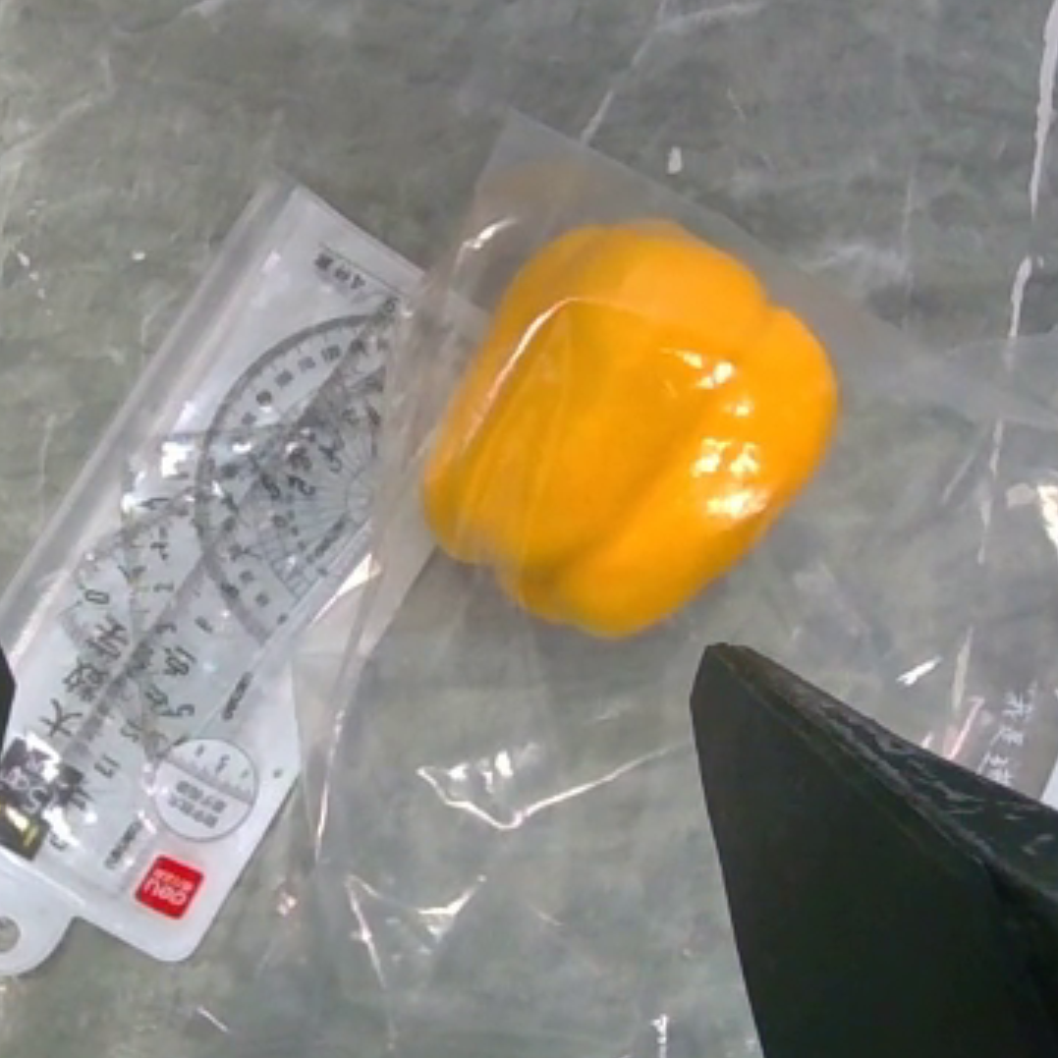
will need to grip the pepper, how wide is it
6.9 cm

